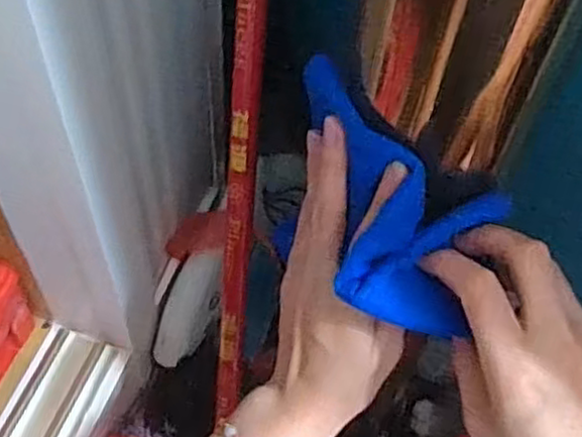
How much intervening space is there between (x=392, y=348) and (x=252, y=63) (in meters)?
0.219

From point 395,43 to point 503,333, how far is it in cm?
14.0

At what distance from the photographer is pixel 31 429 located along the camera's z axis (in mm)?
606

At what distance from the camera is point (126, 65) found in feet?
1.619

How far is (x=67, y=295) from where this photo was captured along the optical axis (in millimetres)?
614

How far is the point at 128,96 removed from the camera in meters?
0.511

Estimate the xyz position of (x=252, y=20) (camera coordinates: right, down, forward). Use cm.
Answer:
(-2.7, -13.1, 47.0)

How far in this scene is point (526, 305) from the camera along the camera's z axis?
1.074ft

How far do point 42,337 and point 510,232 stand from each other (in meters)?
0.477

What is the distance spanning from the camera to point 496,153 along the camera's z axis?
35.7 centimetres

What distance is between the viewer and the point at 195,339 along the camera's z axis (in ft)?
2.247

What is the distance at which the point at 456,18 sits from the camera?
297mm

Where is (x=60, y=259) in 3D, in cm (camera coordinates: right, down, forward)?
(-18.8, 3.4, 55.3)

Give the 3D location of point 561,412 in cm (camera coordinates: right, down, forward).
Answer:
(11.9, 8.7, 31.6)

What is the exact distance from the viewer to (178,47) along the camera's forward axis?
1.864 ft
